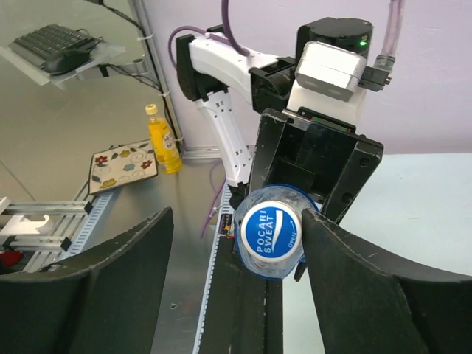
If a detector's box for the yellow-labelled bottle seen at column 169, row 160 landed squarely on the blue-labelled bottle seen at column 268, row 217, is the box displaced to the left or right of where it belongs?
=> Right
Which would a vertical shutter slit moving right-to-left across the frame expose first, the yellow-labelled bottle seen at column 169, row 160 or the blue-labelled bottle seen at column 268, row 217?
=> The blue-labelled bottle
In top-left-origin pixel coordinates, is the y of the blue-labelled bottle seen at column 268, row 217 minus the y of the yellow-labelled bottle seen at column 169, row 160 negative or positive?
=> Positive
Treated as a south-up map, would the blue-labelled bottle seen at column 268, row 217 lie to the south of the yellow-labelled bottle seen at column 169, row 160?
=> No
